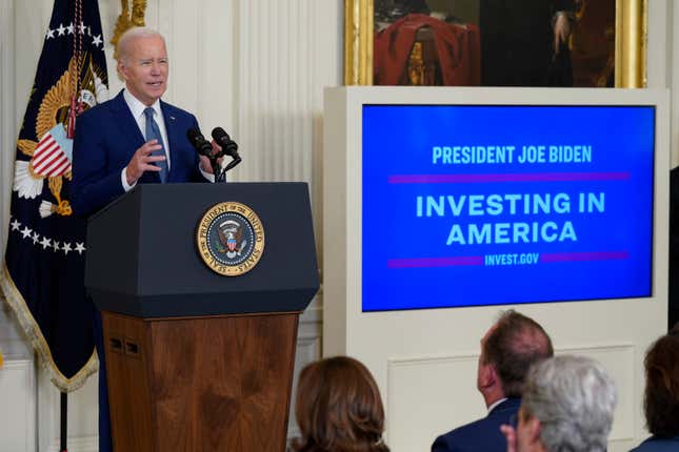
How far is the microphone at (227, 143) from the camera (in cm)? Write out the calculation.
Edges: (216, 127), (236, 159)
Physical size across the line of sight ≈ 13.3 cm
Size in the image = √((236 - 216)² + (159 - 127)²) = 38 px
Focal length ≈ 1880 px
Depth = focal length × physical size / size in the image = 1880 × 13.3 / 38 = 658.0 cm
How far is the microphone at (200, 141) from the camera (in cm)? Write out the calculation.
Edges: (189, 128), (211, 157)
Physical size across the line of sight ≈ 13.0 cm
Size in the image = √((211 - 189)² + (157 - 128)²) = 36 px
Depth = focal length × physical size / size in the image = 1880 × 13.0 / 36 = 678.9 cm
